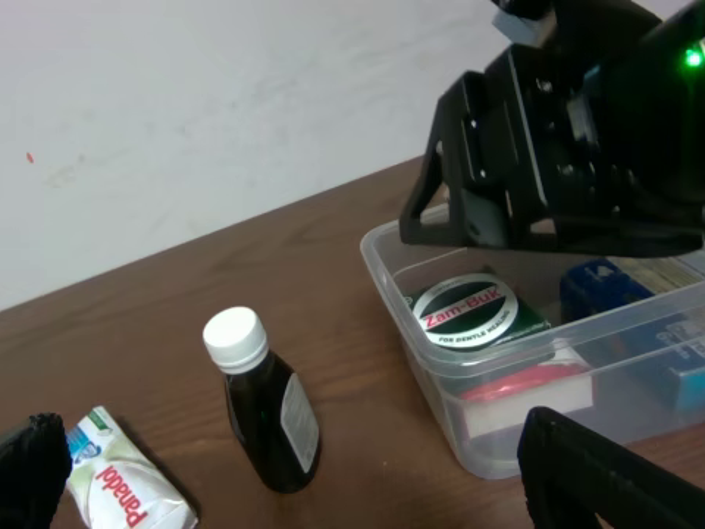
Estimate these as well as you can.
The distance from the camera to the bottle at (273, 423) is 10.0 inches.
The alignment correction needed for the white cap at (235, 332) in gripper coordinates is 0.9 inches to the left and 2.5 inches down.
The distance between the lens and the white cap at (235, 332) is 9.3 inches.
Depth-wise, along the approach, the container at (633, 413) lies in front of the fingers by 4.0 inches.
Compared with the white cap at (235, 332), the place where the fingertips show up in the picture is lower.
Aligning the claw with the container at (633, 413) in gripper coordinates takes 6.7 inches to the right and 3.6 inches down.
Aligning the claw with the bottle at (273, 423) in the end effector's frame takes 0.2 inches to the left and 4.5 inches down.
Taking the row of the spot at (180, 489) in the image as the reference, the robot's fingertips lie above it.
